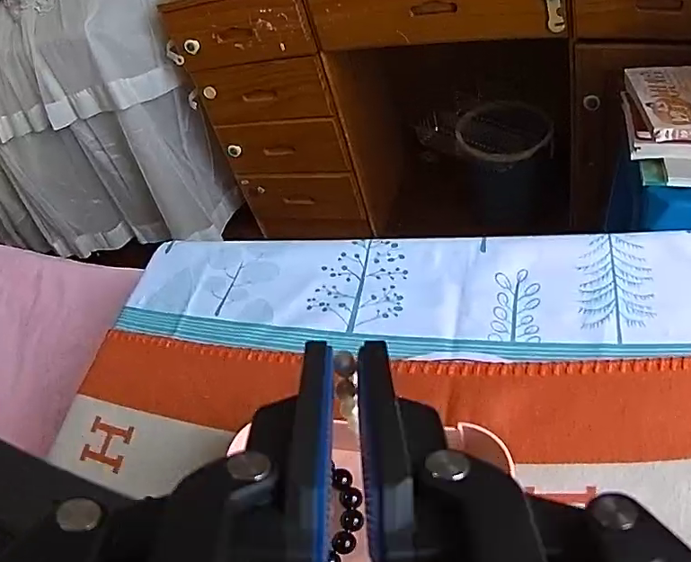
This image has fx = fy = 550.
Give me the depth of the spot at pixel (485, 165). I need it in cm. No need to be exact. Digits only. -> 118
Give me the depth of the spot at pixel (319, 202). I need it in cm. No need to be exact. Digits only. -> 136
Give me the depth of the spot at pixel (29, 369). I need it in cm. No need to be exact. Digits only. -> 68
Give me the depth of the spot at pixel (355, 85). I need it in cm. No need to be exact. Digits only. -> 117
Give me the depth of the spot at pixel (403, 333). I need it in cm. No need to be exact. Digits only. -> 42
